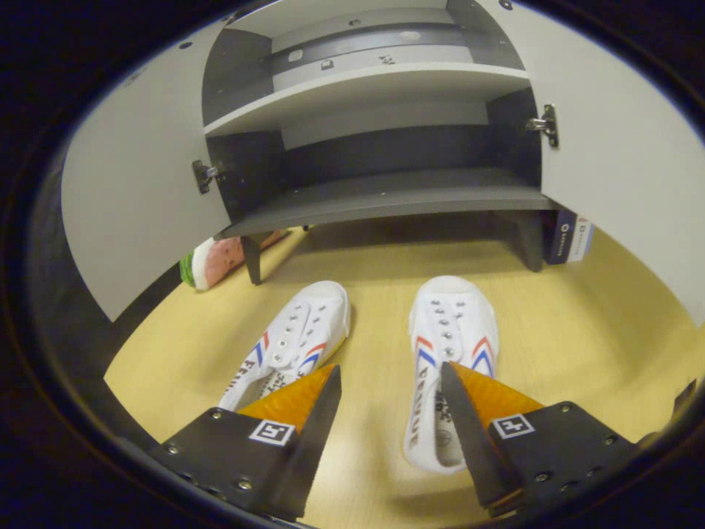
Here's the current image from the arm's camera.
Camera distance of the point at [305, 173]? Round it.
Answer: 53 centimeters
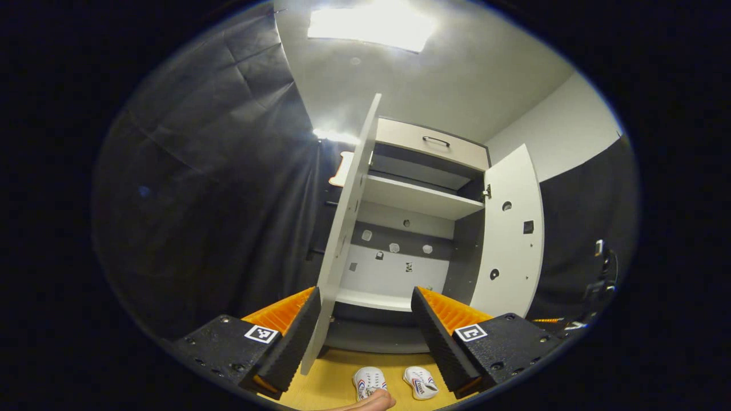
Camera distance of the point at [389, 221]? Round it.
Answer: 78 centimeters
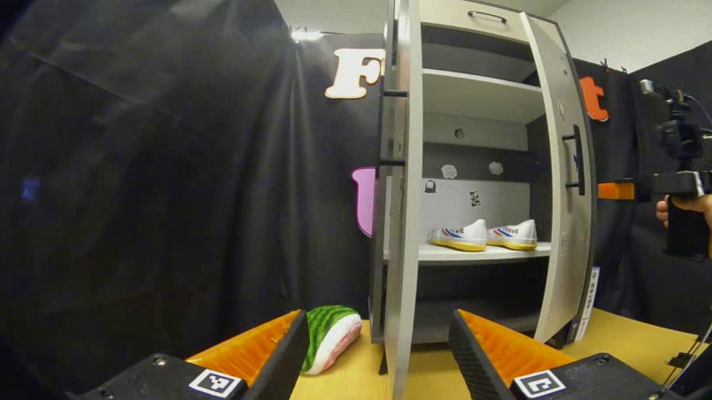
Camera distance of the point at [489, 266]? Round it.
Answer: 74 centimeters
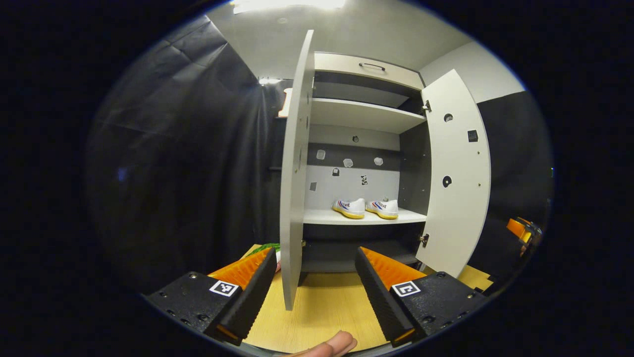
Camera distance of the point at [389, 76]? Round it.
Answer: 47 centimeters
